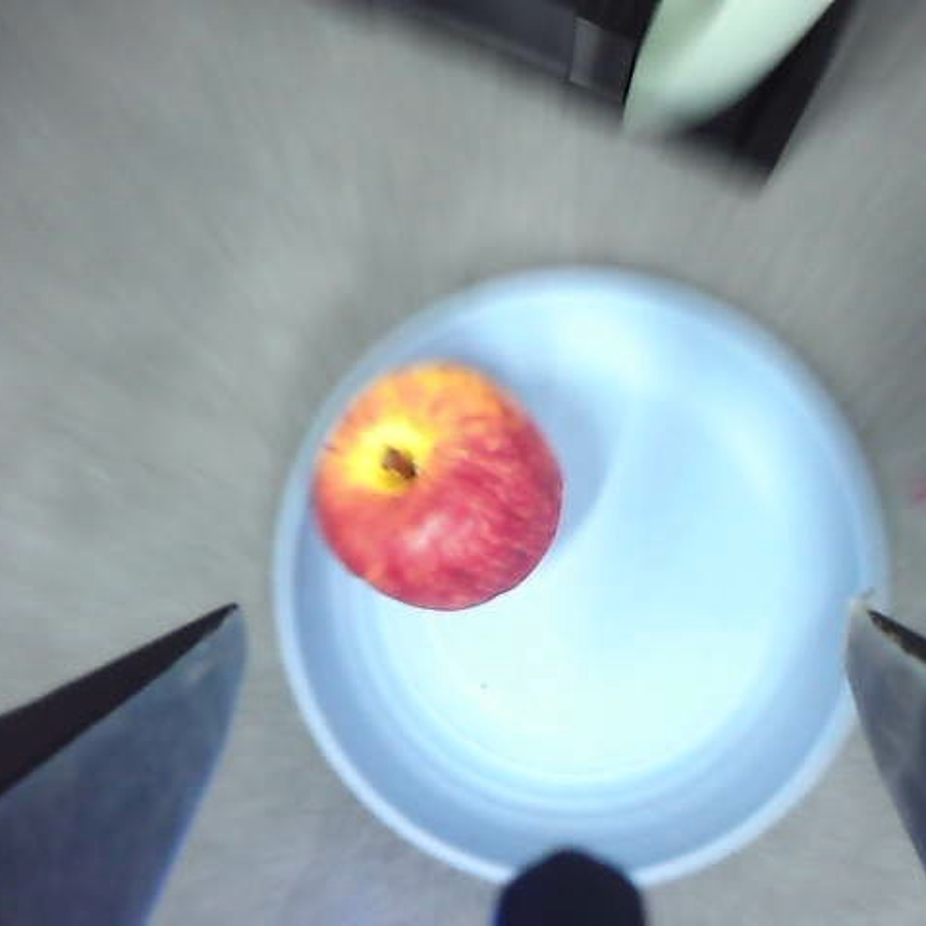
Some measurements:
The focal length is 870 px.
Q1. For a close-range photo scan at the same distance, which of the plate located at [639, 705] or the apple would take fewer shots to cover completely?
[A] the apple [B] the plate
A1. [A]

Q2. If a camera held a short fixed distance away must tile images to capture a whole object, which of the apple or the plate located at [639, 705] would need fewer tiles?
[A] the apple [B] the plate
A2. [A]

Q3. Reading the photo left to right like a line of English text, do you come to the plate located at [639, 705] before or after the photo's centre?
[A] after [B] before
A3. [A]

